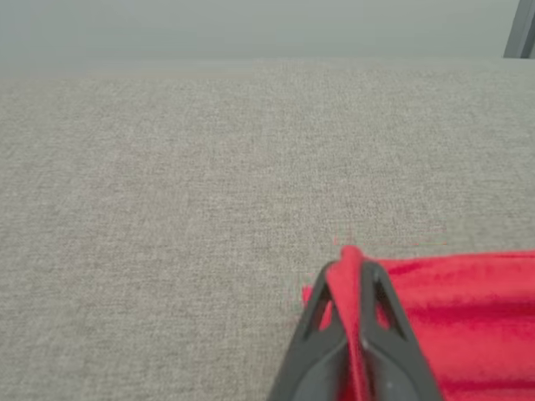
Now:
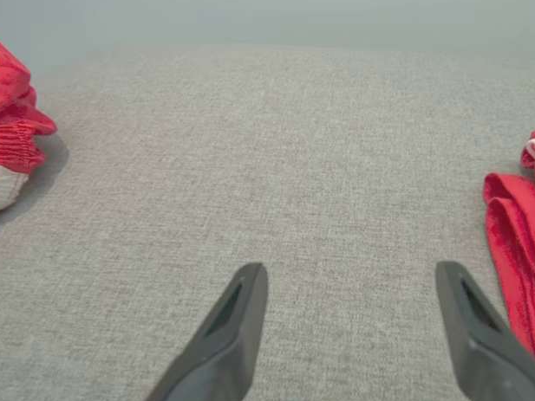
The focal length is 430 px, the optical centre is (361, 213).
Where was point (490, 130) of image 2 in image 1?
[421, 191]
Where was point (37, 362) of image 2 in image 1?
out of view
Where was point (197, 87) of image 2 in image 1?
[23, 153]
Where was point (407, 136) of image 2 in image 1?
[314, 214]
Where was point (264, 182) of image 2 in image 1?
[107, 330]
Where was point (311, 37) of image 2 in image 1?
[202, 36]
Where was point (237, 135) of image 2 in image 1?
[71, 240]
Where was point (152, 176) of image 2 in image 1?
out of view
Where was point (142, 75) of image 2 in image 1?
out of view
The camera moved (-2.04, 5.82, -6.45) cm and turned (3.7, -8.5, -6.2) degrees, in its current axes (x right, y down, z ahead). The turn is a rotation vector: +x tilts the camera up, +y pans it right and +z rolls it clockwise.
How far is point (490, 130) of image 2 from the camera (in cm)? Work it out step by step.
In image 1: (421, 191)
Lens distortion: small
Corrected for the turn = (421, 191) rotated by (-3.7, 8.5, 6.2) degrees = (488, 229)
Parallax in y = 229 - 130 = 99 px
Pixels from centre = 229 - 213 = 16 px
Depth = (focal length · move down - pixels from centre · move ahead) / parallax = (430 · 5.82 - 16 · (-6.45)) / 99 = (2502.6 - (-103.2)) / 99 = 2605.8 / 99 = 26.3 cm
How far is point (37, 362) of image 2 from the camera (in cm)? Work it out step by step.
In image 1: out of view, so can't triangulate
Estimated depth ≈ 15.2 cm
